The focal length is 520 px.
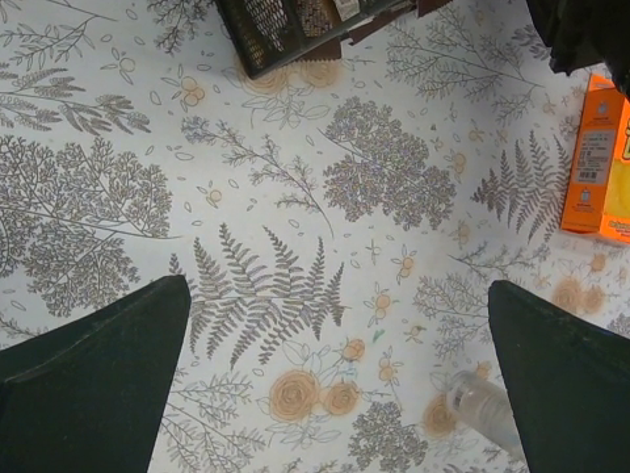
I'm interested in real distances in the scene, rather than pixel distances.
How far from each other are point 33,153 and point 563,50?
34.6 centimetres

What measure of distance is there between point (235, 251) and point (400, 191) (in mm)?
137

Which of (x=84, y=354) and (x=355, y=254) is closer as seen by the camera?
(x=84, y=354)

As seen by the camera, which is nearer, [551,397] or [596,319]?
[551,397]

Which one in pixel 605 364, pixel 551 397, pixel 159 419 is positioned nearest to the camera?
pixel 605 364

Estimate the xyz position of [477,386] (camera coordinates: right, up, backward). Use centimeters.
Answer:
(13.5, -12.5, -42.3)

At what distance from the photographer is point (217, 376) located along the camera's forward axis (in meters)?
0.359

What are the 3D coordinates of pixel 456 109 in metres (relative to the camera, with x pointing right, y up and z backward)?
(0.114, 0.103, -0.410)

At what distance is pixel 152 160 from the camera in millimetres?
323

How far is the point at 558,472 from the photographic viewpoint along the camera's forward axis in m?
0.101

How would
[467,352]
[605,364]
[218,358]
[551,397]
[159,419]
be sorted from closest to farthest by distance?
[605,364], [551,397], [159,419], [218,358], [467,352]

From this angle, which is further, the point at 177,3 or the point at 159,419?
the point at 177,3

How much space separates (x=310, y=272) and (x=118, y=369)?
0.272m

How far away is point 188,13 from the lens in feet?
1.044

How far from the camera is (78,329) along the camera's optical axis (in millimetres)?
104

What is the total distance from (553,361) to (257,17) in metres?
0.273

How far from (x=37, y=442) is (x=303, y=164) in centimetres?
29.6

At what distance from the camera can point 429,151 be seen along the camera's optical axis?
1.328 feet

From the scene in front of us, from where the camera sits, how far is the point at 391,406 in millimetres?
425

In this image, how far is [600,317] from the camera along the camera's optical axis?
1.708 ft

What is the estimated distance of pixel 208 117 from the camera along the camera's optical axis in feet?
1.091

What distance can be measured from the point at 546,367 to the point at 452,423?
383 millimetres

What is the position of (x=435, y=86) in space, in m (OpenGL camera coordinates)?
(0.095, 0.118, -0.399)
